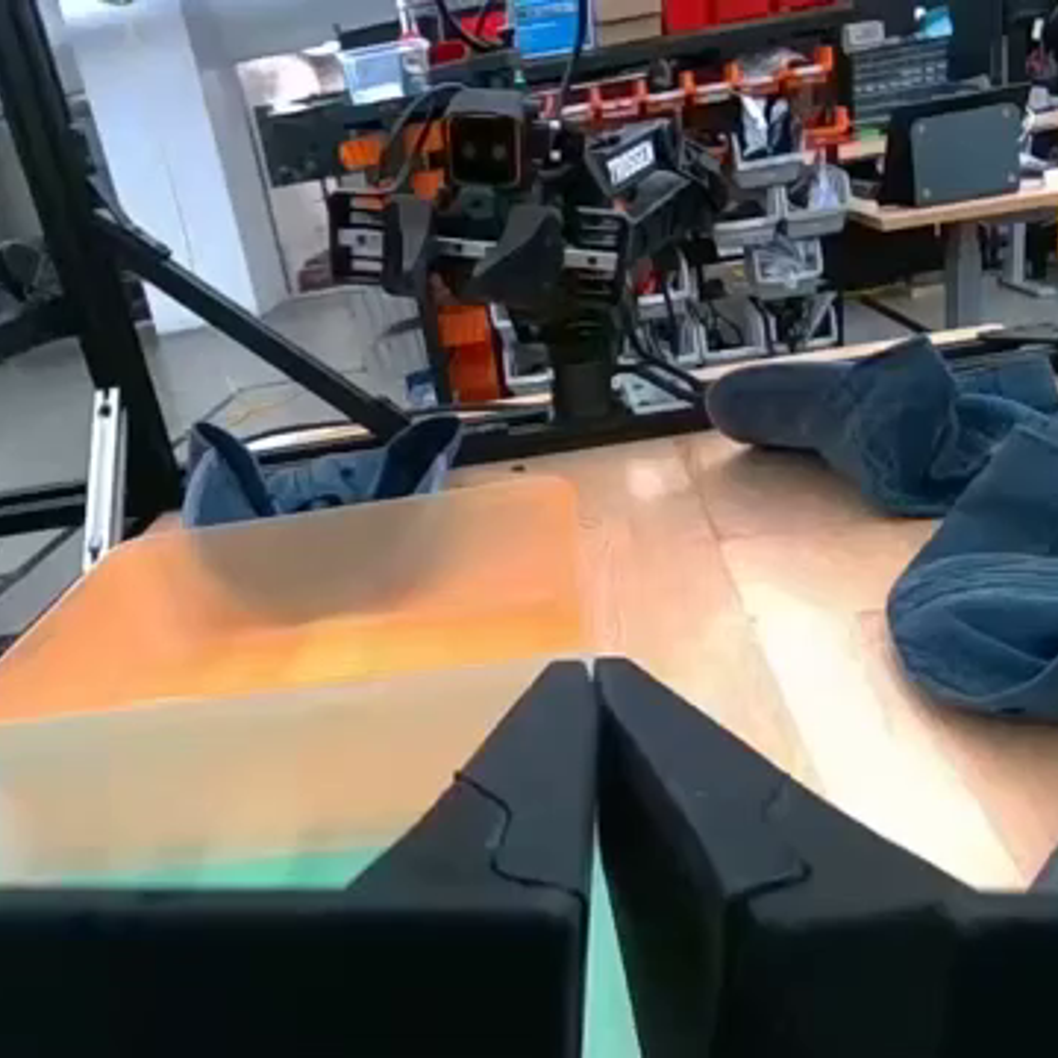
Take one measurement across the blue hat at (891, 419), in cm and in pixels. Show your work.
Actual span ~ 9.2 cm
Edge pixels: (880, 353), (908, 512)
Span in the image = sqrt((908 - 880)**2 + (512 - 353)**2) = 161 px
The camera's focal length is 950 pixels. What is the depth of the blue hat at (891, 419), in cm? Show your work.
Depth = focal length * actual span / span in the image = 950 * 9.2 / 161 = 54.3 cm
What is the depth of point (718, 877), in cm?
6.1
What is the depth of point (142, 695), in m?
0.501
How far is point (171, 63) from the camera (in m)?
5.024
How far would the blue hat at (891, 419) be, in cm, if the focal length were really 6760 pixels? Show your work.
Depth = focal length * actual span / span in the image = 6760 * 9.2 / 161 = 386.3 cm
